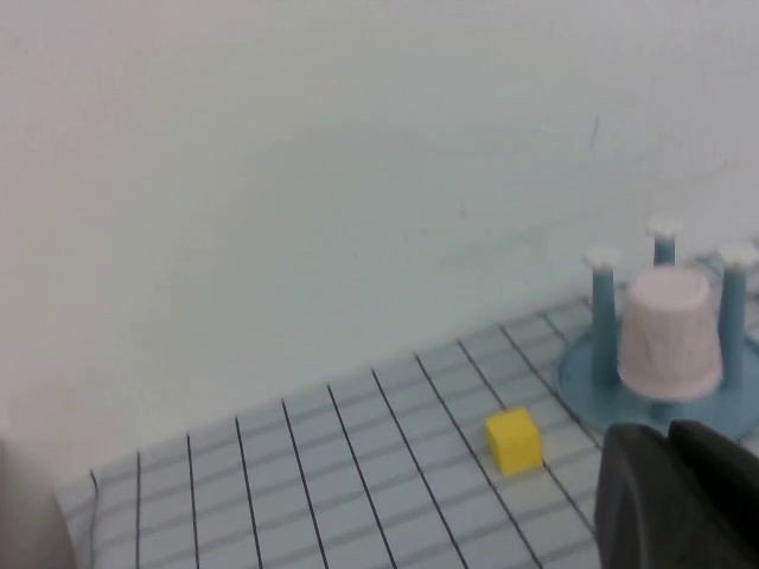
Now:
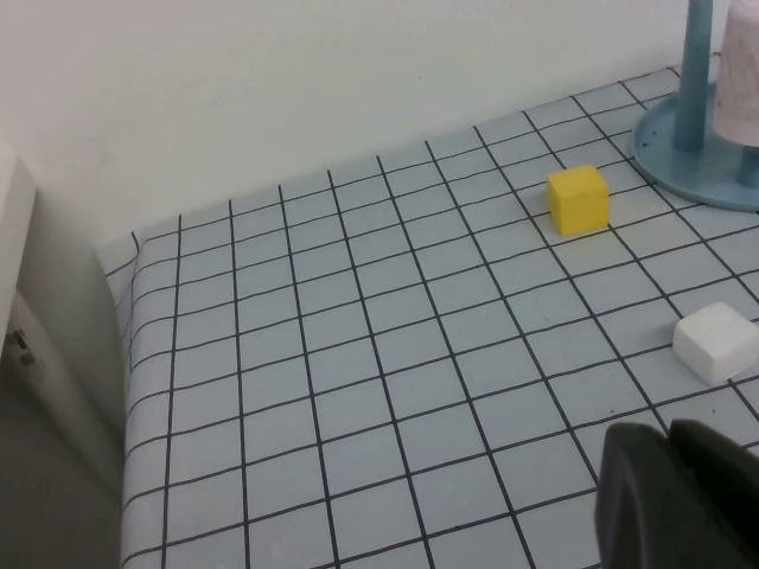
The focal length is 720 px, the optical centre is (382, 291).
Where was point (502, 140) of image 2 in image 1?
[442, 371]
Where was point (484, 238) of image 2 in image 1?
[432, 477]
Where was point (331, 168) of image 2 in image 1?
[285, 397]
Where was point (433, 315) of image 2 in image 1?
[390, 565]
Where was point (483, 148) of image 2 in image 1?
[426, 380]
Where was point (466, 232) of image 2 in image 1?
[416, 471]
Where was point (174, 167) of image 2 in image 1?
[136, 408]
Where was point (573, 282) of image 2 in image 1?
[518, 528]
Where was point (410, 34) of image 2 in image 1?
[357, 284]
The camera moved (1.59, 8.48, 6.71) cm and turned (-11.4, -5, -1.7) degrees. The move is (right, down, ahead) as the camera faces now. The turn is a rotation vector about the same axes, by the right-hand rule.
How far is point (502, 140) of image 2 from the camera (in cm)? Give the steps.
Match in image 1: (442, 371)
Lens distortion: small
With the camera's turn undone = (442, 371) rotated by (11.4, 5, 1.7) degrees = (506, 230)
Disparity in y = 230 − 140 = 90 px
Pixels from centre = 230 − 291 = -61 px
Depth = (focal length × move down − pixels from centre × move ahead) ÷ disparity = (720 × 8.48 − (-61) × 6.71) ÷ 90 = (6105.6 − (-409.31)) ÷ 90 = 6514.91 ÷ 90 = 72.4 cm
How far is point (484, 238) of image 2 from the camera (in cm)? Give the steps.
Match in image 1: (432, 477)
Lens distortion: small
With the camera's turn undone = (432, 477) rotated by (11.4, 5, 1.7) degrees = (490, 333)
Disparity in y = 333 − 238 = 95 px
Pixels from centre = 333 − 291 = 42 px
Depth = (focal length × move down − pixels from centre × move ahead) ÷ disparity = (720 × 8.48 − 42 × 6.71) ÷ 95 = (6105.6 − 281.82) ÷ 95 = 5823.78 ÷ 95 = 61.3 cm
